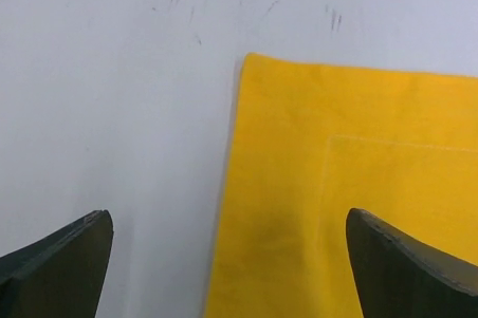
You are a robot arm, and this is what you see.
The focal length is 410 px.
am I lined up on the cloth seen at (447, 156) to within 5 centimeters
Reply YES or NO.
NO
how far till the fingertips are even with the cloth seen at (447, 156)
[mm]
52 millimeters
